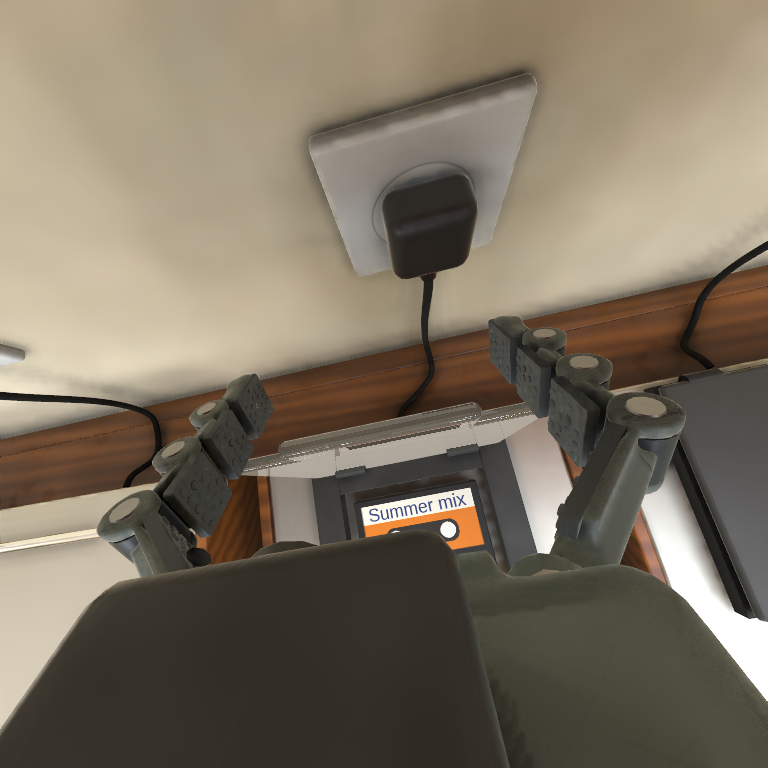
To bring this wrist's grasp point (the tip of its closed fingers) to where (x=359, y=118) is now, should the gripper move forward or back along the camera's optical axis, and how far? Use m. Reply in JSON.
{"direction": "back", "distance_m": 0.037}

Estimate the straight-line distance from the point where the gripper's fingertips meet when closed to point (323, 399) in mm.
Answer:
206

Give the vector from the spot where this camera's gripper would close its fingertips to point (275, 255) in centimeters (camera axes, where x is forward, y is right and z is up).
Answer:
(2.2, -5.6, 6.5)

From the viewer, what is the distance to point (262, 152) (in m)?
0.117

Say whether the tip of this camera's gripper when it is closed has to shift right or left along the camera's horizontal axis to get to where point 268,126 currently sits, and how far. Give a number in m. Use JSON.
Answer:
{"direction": "left", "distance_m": 0.036}

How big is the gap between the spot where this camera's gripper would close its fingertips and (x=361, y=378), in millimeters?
196

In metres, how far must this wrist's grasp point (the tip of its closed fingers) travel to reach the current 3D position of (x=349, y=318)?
0.123

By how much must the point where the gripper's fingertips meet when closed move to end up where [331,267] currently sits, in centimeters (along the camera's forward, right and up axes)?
(4.1, -2.8, 6.5)

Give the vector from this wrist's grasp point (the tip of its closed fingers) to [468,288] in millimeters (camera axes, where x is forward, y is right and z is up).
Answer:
(100, 74, 70)

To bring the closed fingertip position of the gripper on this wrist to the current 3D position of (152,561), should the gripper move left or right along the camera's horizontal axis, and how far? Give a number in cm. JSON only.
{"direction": "left", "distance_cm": 4.9}

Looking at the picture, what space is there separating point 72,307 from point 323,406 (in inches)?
8.31

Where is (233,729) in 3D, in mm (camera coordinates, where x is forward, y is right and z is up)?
(16, -8, -19)

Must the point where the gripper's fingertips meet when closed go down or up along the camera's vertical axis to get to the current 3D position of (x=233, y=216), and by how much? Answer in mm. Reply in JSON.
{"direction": "up", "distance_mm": 70}

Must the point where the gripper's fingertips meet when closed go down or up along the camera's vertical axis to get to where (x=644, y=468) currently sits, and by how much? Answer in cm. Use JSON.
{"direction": "down", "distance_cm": 2.6}

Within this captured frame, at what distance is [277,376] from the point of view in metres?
0.358

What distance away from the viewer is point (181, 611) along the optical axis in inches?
0.89

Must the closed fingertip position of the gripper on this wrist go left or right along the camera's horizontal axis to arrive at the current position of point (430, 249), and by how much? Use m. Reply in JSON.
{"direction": "right", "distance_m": 0.026}

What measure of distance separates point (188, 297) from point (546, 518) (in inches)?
11.77

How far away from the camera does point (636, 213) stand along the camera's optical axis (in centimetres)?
19.7

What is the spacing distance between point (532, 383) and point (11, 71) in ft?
0.588
